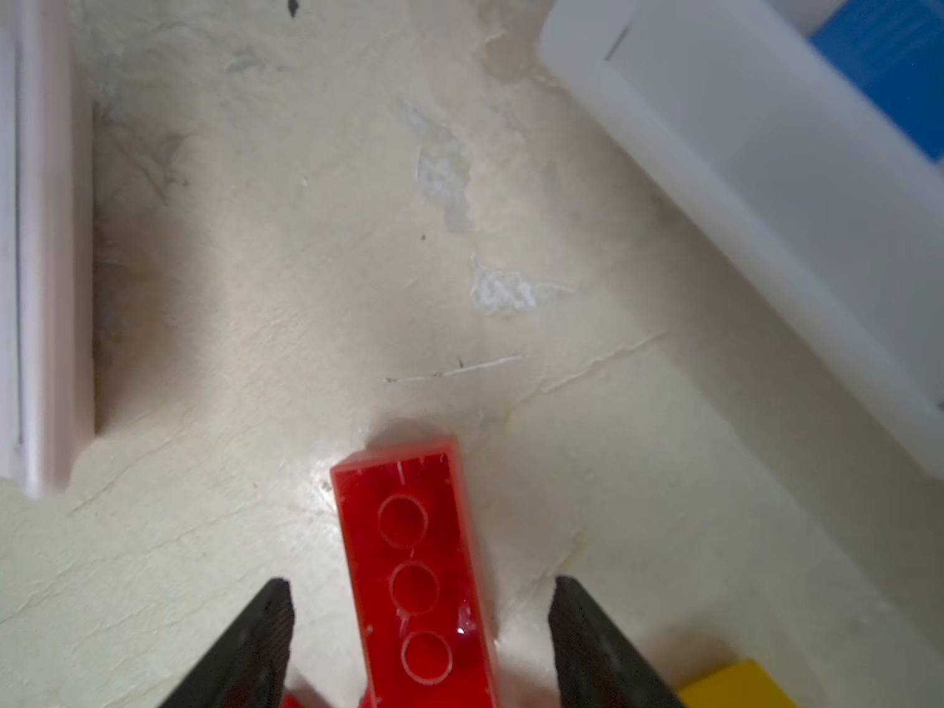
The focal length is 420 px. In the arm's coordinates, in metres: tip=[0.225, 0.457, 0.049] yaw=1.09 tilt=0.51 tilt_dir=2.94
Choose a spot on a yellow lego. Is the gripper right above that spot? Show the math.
Yellow lego: pixel (738, 702)
Where the gripper would land: (426, 576)
Error right in the picture ≈ 0.077 m
Error up in the picture ≈ -0.026 m
Picture right, in the arm's axes = (cos(yaw), sin(yaw)) = (cos(1.09), sin(1.09)) = (0.462, 0.887)
Picture up, in the arm's axes = (-sin(yaw), cos(yaw)) = (-0.887, 0.462)
Move = error right × picture right + error up × picture up = 0.077 × (0.462, 0.887) + (-0.026) × (-0.887, 0.462) = (0.059, 0.056) m
New position = tip + move = (0.225, 0.457) + (0.059, 0.056) = (0.284, 0.513) m
Length of the move = √(0.059² + 0.056²) = 0.081 m
Lined up (within 0.02 m)? 0.081 ≥ 0.02, so no
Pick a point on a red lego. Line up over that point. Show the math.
Red lego: pixel (401, 489)
Where the gripper would land: (426, 576)
Error right in the picture ≈ -0.007 m
Error up in the picture ≈ 0.021 m
Picture right, in the arm's axes = (cos(yaw), sin(yaw)) = (cos(1.09), sin(1.09)) = (0.462, 0.887)
Picture up, in the arm's axes = (-sin(yaw), cos(yaw)) = (-0.887, 0.462)
Move = error right × picture right + error up × picture up = -0.007 × (0.462, 0.887) + 0.021 × (-0.887, 0.462) = (-0.022, 0.003) m
New position = tip + move = (0.225, 0.457) + (-0.022, 0.003) = (0.203, 0.460) m
Length of the move = √((-0.022)² + 0.003²) = 0.022 m
Lined up before moving (within 0.02 m)? 0.022 ≥ 0.02, so no
